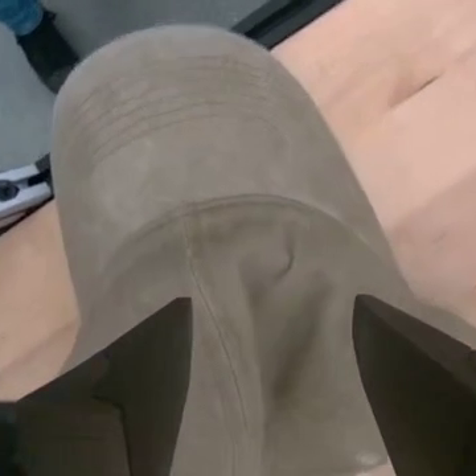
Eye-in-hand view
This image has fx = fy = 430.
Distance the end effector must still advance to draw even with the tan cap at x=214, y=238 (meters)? 0.049 meters
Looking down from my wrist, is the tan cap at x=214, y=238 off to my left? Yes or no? yes
